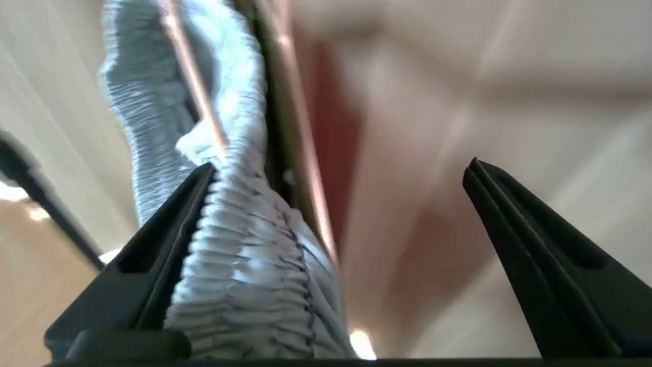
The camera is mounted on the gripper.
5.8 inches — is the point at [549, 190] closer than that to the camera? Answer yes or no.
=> no
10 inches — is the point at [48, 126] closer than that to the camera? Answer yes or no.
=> no
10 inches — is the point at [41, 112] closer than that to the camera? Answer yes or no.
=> no
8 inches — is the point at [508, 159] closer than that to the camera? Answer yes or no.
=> no
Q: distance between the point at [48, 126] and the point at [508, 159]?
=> It comes to 63.3 centimetres.
